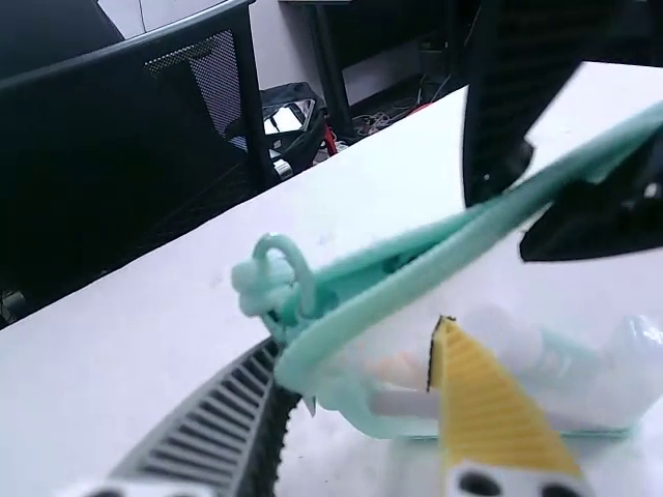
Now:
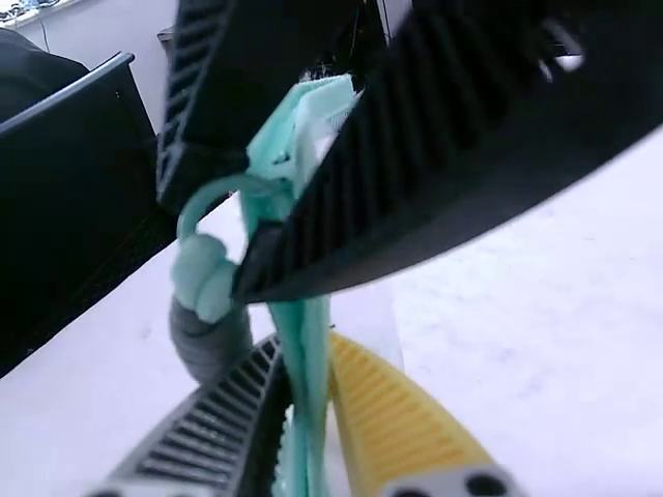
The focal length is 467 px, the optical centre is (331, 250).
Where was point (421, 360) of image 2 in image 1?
hidden
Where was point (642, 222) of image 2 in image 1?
out of view
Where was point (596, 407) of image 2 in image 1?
out of view
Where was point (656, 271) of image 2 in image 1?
out of view
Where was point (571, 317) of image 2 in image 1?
out of view
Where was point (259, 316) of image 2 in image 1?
hidden
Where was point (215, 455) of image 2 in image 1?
on the gripper
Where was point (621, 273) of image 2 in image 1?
out of view
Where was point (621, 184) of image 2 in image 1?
out of view
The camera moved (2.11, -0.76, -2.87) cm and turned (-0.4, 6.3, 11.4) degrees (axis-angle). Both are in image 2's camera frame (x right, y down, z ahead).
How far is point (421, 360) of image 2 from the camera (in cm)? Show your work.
Same point in image 1: hidden, so can't triangulate
Depth by eye ≈ 29.3 cm
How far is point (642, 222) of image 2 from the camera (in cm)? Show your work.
Same point in image 1: out of view, so can't triangulate
Depth by eye ≈ 32.8 cm
